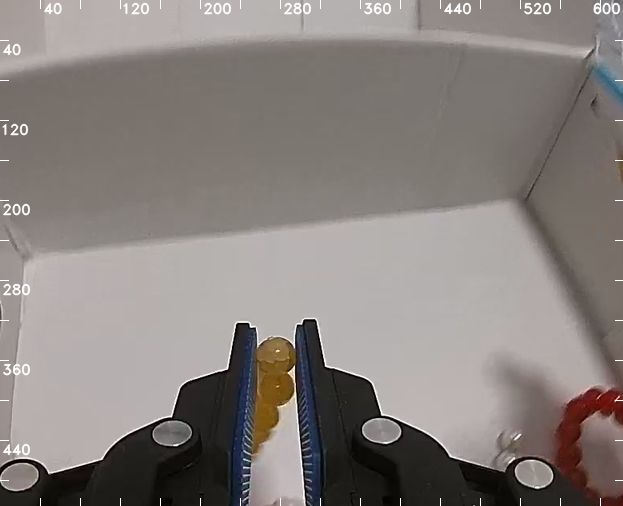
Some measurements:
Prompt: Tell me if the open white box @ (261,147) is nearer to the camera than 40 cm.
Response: Yes.

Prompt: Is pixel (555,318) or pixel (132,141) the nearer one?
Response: Pixel (132,141).

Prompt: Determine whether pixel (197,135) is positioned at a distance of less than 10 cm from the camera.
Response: No.

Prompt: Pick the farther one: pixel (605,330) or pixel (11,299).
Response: Pixel (605,330).

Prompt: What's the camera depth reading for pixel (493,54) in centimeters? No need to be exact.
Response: 22 cm.

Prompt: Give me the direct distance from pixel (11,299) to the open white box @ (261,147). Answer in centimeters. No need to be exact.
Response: 15 cm.

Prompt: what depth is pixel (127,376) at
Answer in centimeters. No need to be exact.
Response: 22 cm.

